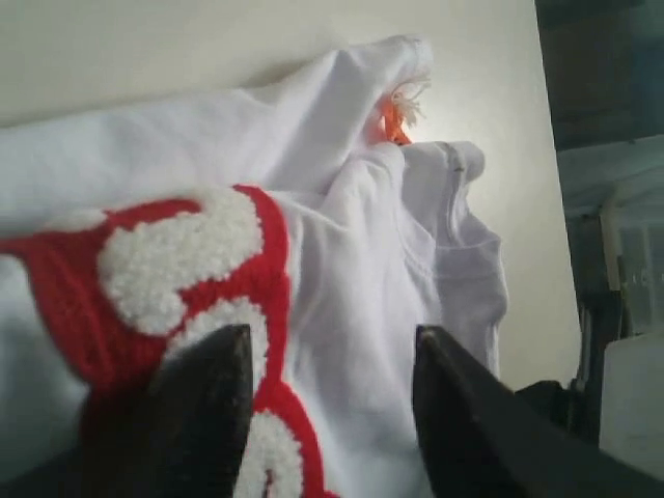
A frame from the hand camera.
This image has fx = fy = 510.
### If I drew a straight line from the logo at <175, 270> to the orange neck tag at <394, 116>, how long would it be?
17.3 centimetres

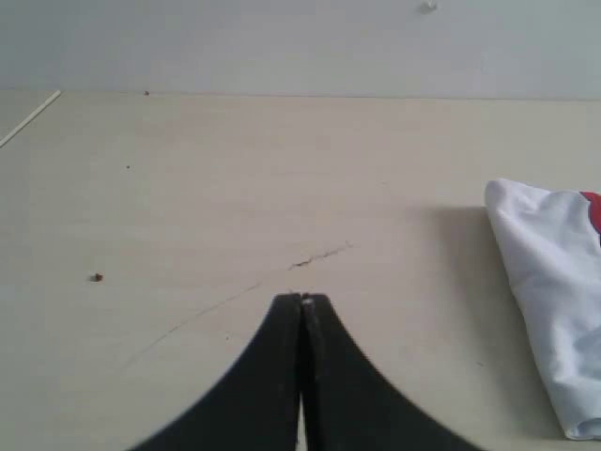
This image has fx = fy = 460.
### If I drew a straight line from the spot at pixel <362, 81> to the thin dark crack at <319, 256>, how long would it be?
36.1 centimetres

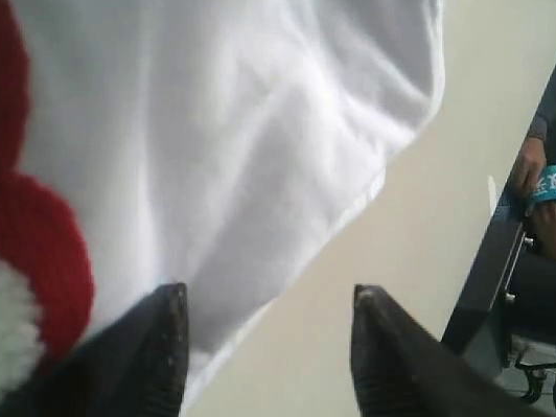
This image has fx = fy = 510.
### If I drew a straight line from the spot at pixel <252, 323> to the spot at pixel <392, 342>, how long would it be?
9.3 centimetres

